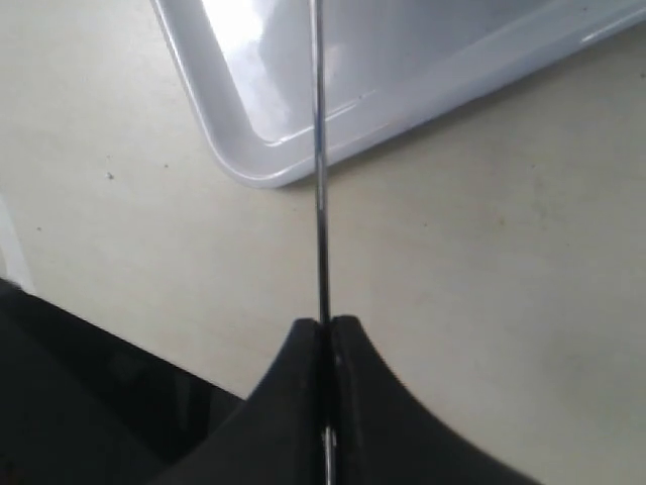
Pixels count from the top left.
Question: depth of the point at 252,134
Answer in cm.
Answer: 21.8

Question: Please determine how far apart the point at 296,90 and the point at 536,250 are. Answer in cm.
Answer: 11.1

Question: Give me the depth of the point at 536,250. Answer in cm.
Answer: 17.2

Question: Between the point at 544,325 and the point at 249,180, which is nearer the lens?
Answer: point at 544,325

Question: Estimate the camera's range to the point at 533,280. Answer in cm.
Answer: 17.4

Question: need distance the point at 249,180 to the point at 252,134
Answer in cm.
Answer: 2.1

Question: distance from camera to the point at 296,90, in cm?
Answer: 20.6

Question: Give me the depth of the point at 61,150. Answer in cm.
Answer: 28.0

